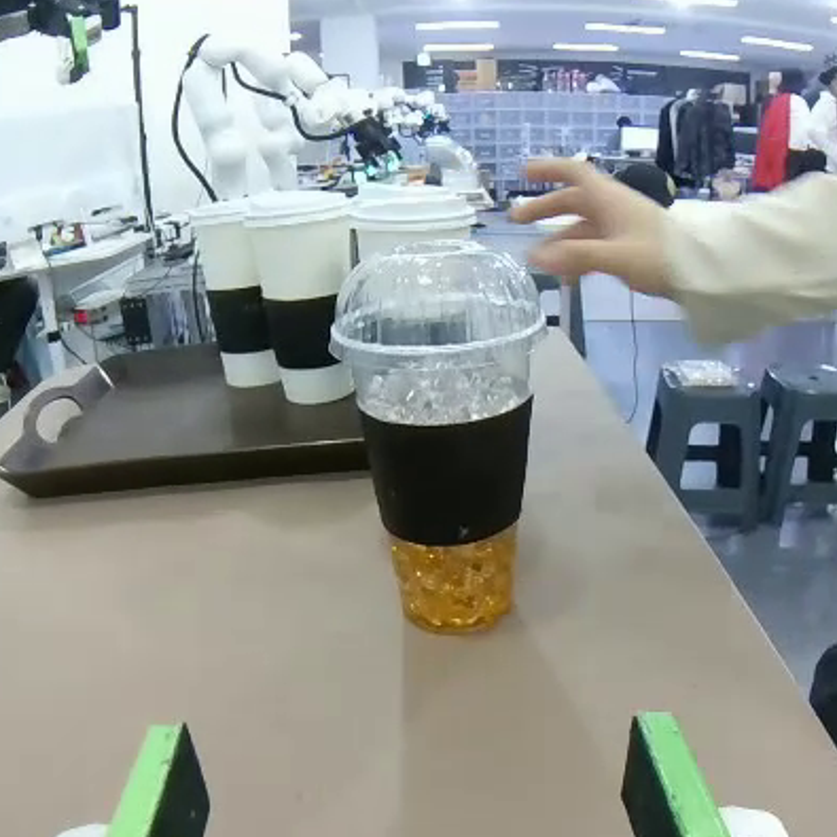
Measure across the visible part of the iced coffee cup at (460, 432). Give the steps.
Actual size ≈ 7.1 cm
Edges: (369, 458), (530, 414)
Apparent size = √((530 − 369)² + (458 − 414)²) = 167 px
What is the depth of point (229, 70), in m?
2.049
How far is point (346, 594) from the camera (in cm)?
39.6
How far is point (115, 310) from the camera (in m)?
2.429
